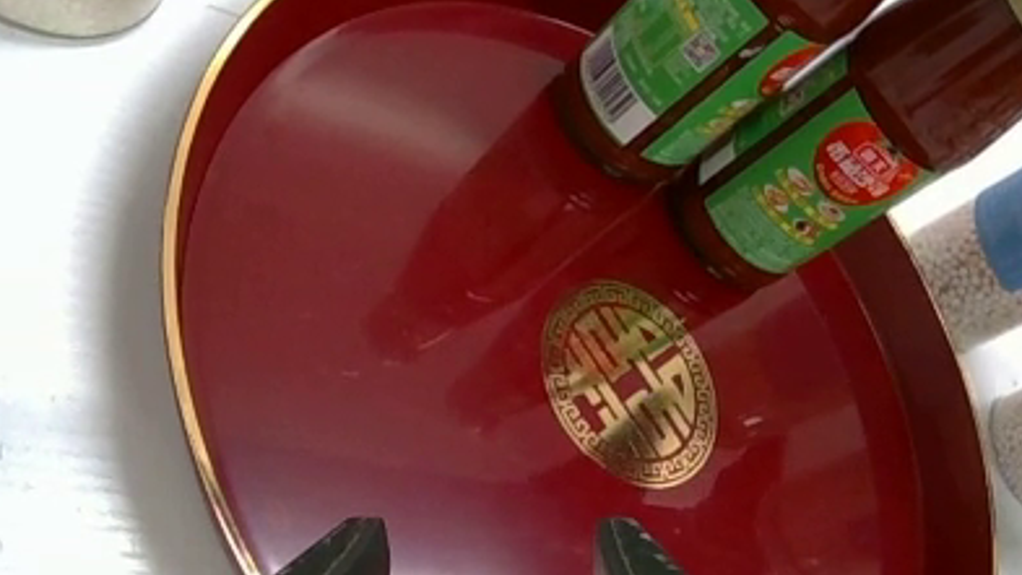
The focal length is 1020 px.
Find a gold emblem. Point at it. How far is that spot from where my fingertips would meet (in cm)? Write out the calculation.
Where the fingertips would meet: at (486, 541), depth ≈ 14.9 cm
Gold emblem: at (628, 381), depth ≈ 32.0 cm
Forward = object depth − fingertip depth = 32.0 − 14.9 = 17.1 cm
Right of the fingertips ≈ 3.9 cm
Down from the fingertips ≈ -3.1 cm
Total distance = √(forward² + right² + down²) = √(17.1² + 3.9² + (-3.1)²) = 17.8 cm
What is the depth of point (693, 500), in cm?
31.8
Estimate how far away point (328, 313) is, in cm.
26.7
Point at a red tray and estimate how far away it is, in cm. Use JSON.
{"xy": [448, 334], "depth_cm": 28.8}
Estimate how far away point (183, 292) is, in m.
0.24
